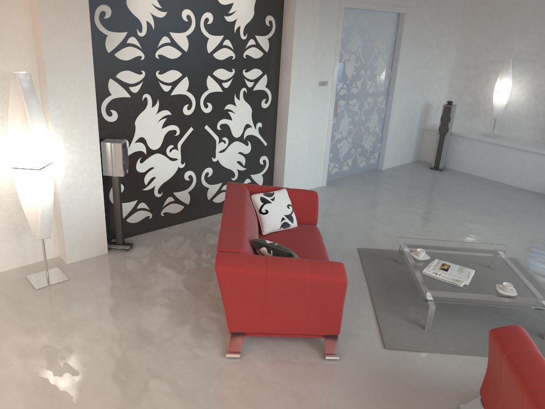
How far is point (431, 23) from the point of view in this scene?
7.68 meters

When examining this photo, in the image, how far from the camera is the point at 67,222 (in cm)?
434

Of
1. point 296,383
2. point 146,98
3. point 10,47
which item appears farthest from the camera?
point 146,98

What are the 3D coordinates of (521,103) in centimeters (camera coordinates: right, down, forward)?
(413, -168, 782)

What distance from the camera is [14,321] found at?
11.8 feet

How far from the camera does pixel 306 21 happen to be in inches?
219

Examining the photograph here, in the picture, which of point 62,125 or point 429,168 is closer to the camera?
point 62,125

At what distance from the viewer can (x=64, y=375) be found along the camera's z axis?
10.2 ft

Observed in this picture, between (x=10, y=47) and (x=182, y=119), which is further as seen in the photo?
(x=182, y=119)

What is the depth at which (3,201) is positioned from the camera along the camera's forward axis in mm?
4096

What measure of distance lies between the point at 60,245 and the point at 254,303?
224 cm

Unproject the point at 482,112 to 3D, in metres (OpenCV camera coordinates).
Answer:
(3.71, -1.62, 8.32)

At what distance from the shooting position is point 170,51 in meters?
4.73

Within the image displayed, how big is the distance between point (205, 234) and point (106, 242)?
3.51 ft

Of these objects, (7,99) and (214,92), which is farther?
(214,92)

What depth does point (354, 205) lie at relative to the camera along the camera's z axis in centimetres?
636

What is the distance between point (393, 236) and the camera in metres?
5.48

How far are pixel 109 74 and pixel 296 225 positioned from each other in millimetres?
2252

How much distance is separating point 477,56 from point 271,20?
4.53 m

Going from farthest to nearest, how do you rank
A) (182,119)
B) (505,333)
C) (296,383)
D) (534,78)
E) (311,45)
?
(534,78), (311,45), (182,119), (296,383), (505,333)

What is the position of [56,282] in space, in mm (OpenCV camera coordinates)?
(-1898, 684, 4140)

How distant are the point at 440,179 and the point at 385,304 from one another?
423 cm

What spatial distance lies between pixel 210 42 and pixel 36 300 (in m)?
3.03
